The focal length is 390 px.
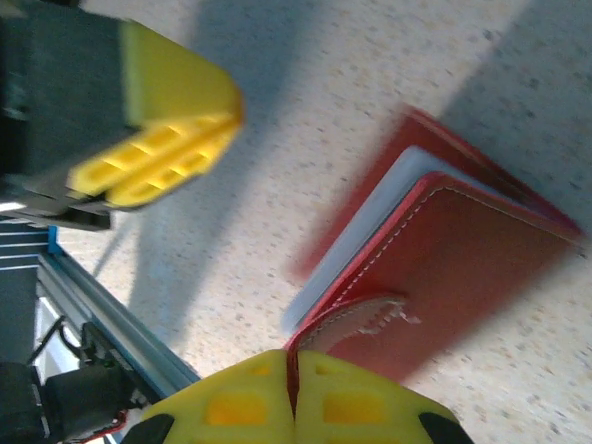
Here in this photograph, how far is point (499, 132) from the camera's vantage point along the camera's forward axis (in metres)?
0.164

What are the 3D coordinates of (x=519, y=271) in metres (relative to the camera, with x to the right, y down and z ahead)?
(0.088, 0.020, 0.155)

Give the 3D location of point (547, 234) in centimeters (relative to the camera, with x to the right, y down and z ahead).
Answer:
(9.4, 0.5, 14.7)

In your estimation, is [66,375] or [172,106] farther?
[66,375]

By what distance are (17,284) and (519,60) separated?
711 millimetres

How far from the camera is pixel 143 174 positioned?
0.474 feet

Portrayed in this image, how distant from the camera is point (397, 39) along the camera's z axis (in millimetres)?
194

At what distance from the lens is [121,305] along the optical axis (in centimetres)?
41.7

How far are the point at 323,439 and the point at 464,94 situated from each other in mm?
162

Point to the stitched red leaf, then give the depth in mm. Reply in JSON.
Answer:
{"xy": [467, 252], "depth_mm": 155}

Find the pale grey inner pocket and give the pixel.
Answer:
[353,248]

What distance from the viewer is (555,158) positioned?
0.495 feet

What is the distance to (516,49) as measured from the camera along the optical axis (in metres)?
0.159

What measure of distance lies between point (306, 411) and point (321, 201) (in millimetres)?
170

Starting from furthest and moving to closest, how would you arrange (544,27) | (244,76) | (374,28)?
(244,76)
(374,28)
(544,27)

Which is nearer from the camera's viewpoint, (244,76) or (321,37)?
(321,37)

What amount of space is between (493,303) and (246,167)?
174mm

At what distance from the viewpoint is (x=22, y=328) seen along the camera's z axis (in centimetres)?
62.8

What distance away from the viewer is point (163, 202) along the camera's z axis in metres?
0.348
